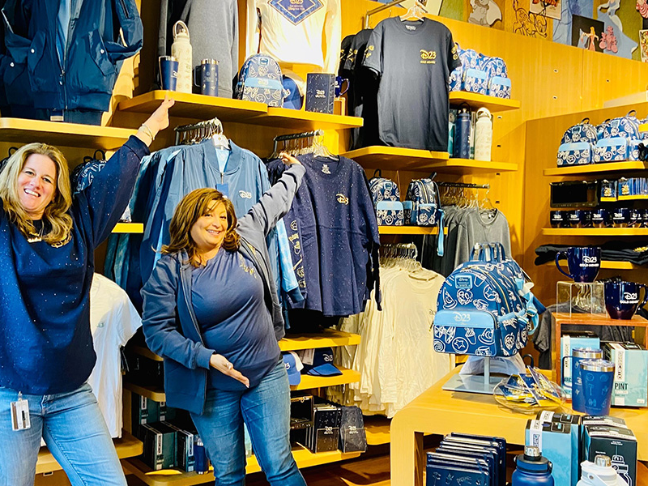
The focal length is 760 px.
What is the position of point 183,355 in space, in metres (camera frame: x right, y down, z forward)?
(-0.54, 0.43, 2.89)

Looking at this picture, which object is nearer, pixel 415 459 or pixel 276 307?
pixel 415 459

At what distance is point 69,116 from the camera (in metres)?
3.37

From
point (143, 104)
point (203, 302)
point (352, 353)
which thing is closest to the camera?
point (203, 302)

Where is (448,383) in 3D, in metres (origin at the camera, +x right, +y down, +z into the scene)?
(0.38, 0.43, 2.33)

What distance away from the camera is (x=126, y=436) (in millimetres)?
3619

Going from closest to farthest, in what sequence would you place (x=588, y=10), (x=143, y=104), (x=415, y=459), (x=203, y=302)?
(x=415, y=459)
(x=203, y=302)
(x=143, y=104)
(x=588, y=10)

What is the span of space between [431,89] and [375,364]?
1.72 m

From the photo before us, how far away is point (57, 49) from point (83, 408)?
5.48ft

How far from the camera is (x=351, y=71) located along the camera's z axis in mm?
4639

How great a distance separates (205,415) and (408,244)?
2.11 metres

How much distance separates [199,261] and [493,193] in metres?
3.32

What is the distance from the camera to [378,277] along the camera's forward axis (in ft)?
13.9

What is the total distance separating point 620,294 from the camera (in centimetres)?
219

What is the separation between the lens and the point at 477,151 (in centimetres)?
505

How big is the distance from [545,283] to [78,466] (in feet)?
14.5

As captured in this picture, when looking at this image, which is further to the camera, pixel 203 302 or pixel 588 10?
pixel 588 10

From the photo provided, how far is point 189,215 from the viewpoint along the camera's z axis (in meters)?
2.97

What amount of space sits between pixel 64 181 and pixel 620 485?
1.78 metres

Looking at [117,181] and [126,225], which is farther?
[126,225]

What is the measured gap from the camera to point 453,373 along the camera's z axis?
2.55 metres

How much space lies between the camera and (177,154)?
3540 mm

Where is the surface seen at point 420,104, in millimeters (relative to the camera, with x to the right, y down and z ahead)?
(591, -846, 4702)
